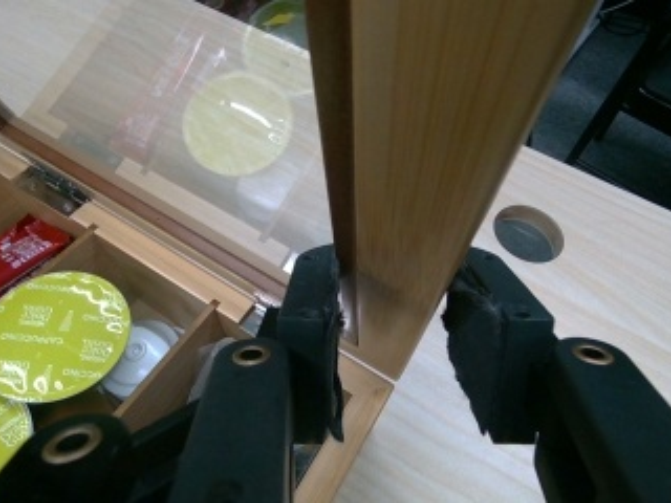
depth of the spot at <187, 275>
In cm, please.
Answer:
19.6 cm.
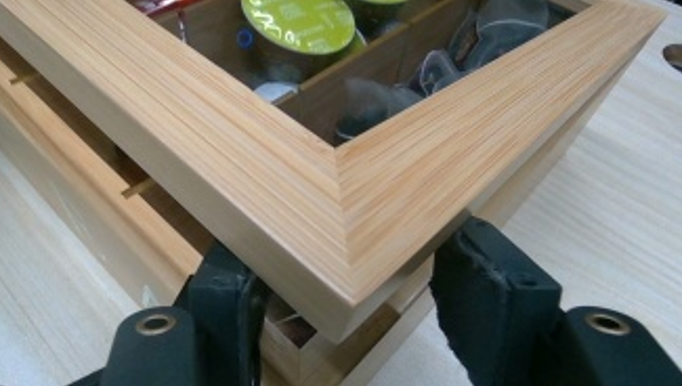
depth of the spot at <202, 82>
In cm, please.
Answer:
9.3 cm.
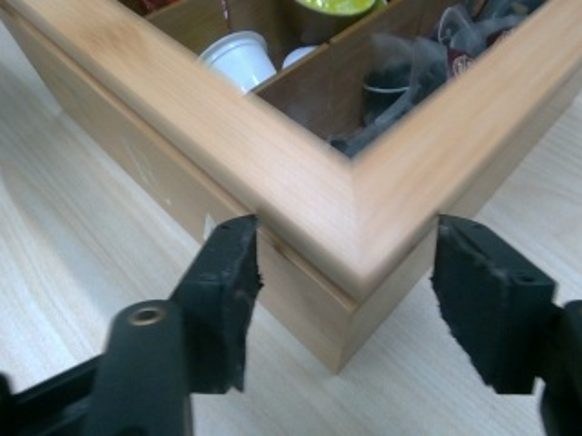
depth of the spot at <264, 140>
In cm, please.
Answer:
11.3 cm.
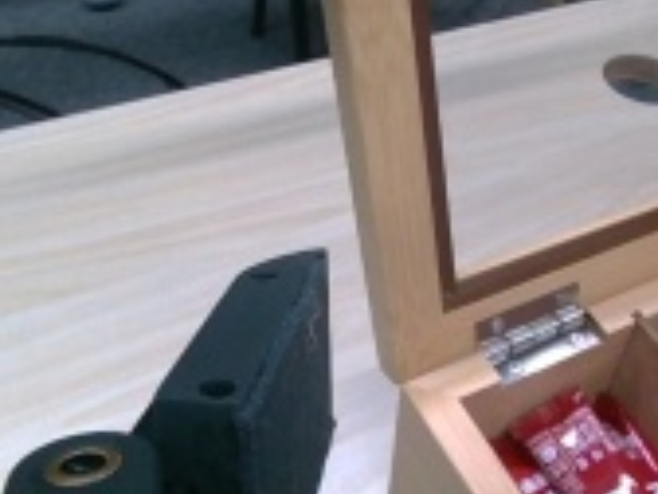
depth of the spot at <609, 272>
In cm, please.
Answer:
26.1 cm.
